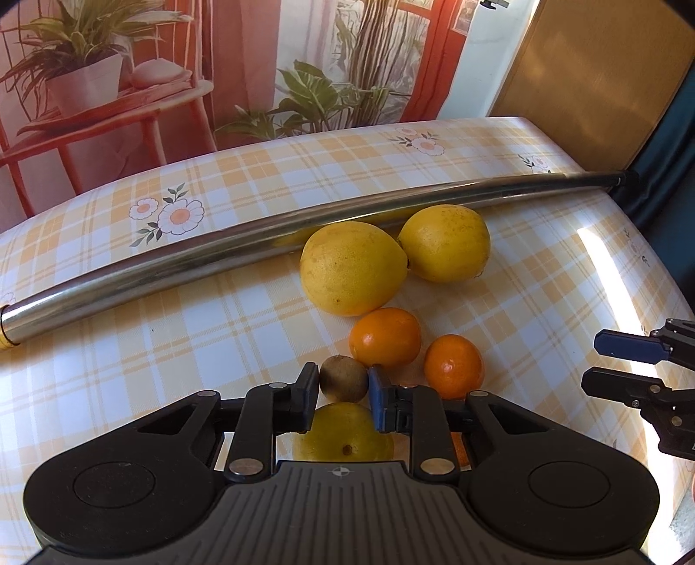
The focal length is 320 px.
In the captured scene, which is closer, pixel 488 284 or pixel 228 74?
pixel 488 284

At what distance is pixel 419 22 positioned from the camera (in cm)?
43.3

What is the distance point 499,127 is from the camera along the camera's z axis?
1.344 ft

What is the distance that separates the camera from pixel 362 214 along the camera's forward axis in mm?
215

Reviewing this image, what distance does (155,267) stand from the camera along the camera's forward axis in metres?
0.174

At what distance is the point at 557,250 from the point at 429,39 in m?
0.493

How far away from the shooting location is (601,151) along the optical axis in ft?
1.435

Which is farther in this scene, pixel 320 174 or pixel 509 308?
pixel 320 174

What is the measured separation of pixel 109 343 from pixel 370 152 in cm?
28.4

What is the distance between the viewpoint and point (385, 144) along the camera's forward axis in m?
0.321

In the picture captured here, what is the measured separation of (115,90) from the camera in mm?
350

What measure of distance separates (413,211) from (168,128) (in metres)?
0.484

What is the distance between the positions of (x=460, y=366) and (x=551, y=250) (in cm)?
19.8

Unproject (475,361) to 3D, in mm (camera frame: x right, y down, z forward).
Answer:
(74, 38, 166)

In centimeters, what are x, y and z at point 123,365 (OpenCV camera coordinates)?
(-13.1, 4.3, 16.0)

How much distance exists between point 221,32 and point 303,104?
22.0 centimetres

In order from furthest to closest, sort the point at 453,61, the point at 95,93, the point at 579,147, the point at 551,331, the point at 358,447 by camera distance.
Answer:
the point at 453,61 > the point at 579,147 > the point at 95,93 > the point at 551,331 > the point at 358,447

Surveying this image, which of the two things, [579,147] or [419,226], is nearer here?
[419,226]

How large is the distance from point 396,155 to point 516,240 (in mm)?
146

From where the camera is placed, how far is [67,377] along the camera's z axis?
146 millimetres

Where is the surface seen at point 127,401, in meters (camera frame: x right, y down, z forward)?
(-0.123, 0.062, 0.150)

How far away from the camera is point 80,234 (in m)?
0.204

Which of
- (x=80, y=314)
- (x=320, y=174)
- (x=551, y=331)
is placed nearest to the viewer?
(x=80, y=314)
